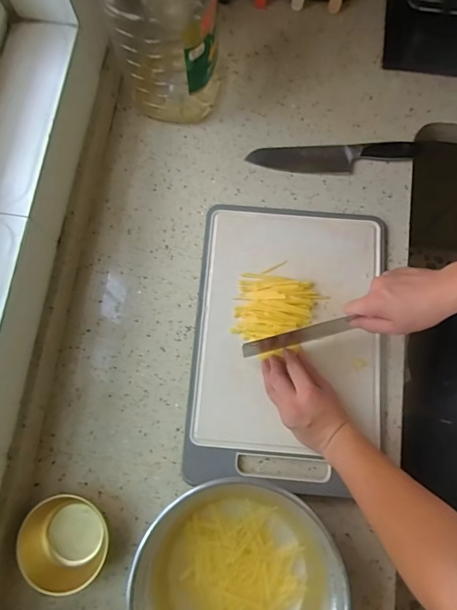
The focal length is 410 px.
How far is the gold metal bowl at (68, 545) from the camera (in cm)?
54.3
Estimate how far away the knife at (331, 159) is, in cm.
68.1
